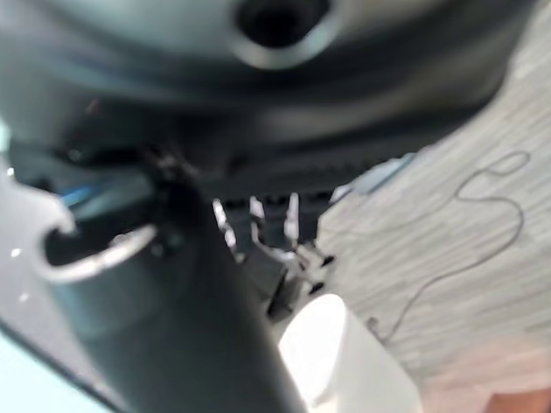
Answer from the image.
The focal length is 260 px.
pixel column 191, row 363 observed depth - 59 mm
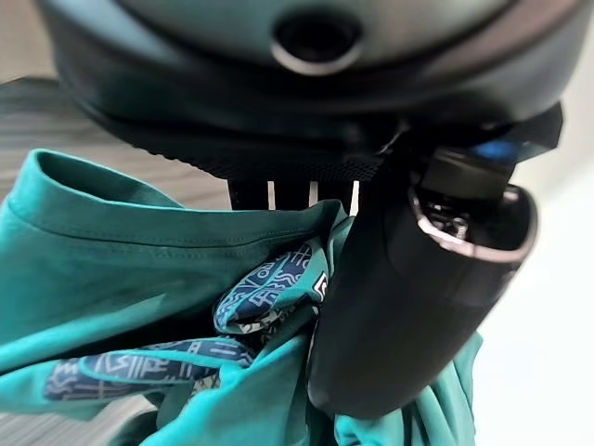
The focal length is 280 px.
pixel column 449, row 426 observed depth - 95 mm
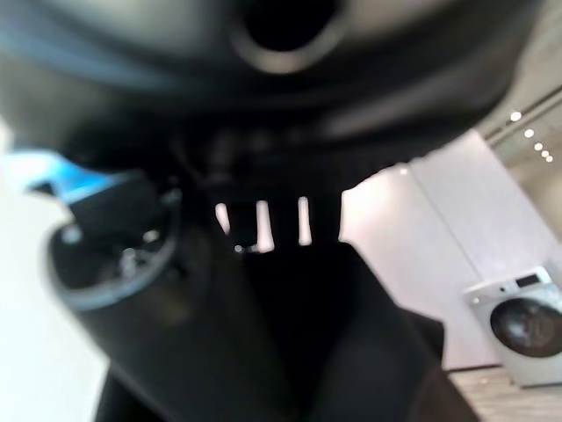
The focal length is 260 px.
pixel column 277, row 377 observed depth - 71 mm
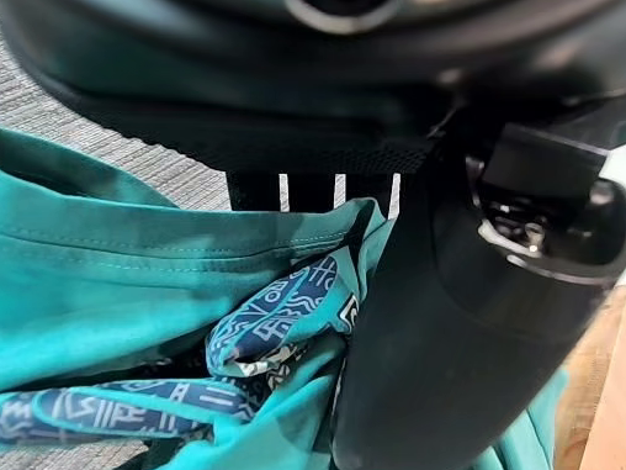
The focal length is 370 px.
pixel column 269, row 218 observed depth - 95 mm
